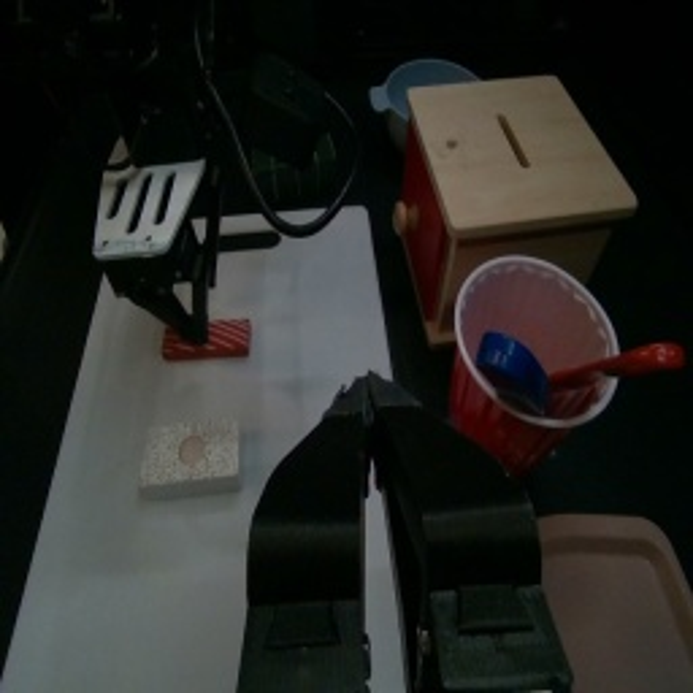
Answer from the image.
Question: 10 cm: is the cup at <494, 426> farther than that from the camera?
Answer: yes

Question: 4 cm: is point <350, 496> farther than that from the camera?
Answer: yes

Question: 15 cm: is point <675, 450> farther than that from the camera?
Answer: yes

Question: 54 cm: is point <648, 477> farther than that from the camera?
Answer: no

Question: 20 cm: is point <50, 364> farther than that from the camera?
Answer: yes

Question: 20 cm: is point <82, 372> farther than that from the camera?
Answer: yes

